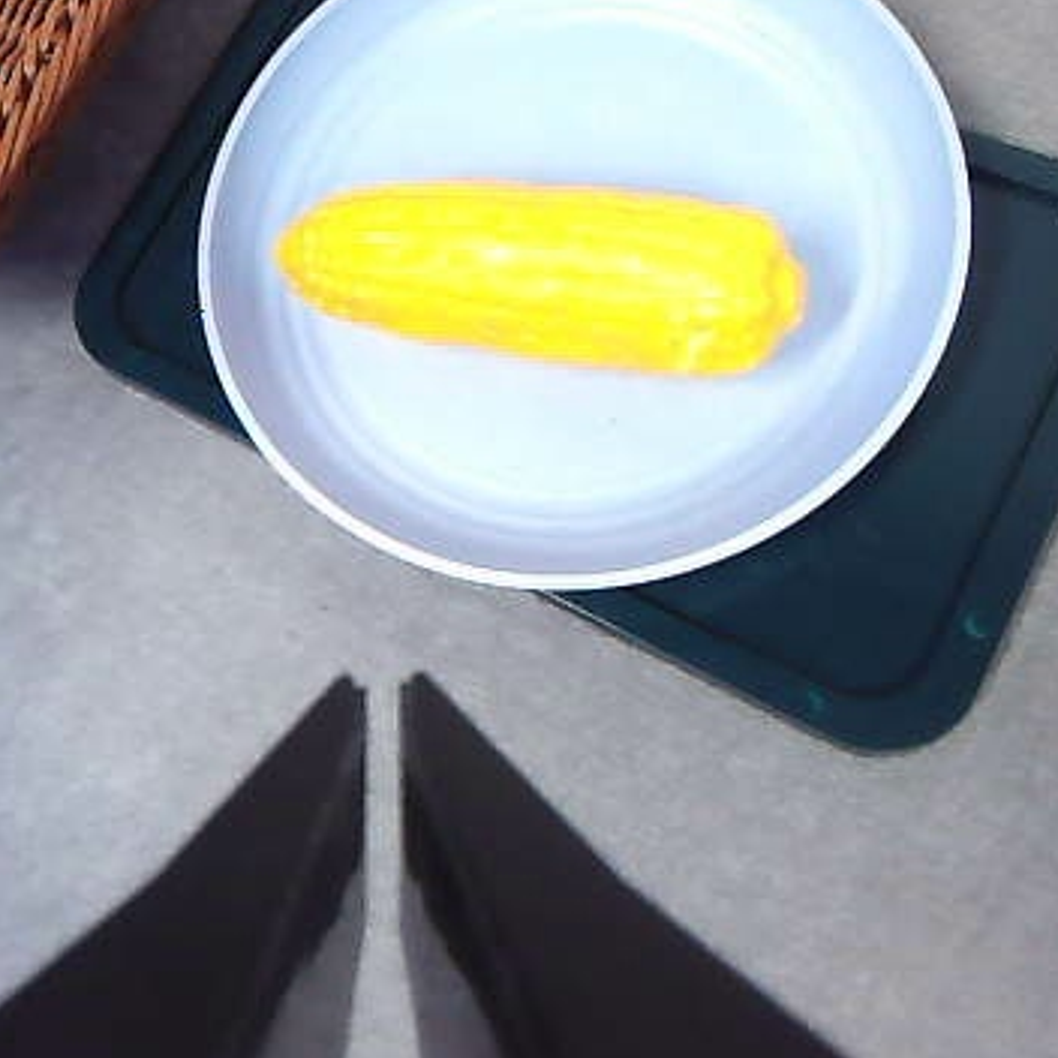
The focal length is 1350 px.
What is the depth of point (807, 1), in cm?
36.6
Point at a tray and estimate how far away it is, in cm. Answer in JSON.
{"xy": [864, 620], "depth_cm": 33.0}
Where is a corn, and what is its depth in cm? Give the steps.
Position in the image: (569, 275)
Endpoints: (277, 246), (804, 296)
Size in the image = √((804 − 277)² + (296 − 246)²) = 529 px
True size ≈ 13.5 cm
Distance from the camera = focal length × true size / size in the image = 1350 × 13.5 / 529 = 34.5 cm
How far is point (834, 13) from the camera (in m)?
0.36
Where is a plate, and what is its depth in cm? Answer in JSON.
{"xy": [668, 46], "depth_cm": 38.9}
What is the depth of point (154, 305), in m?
0.40
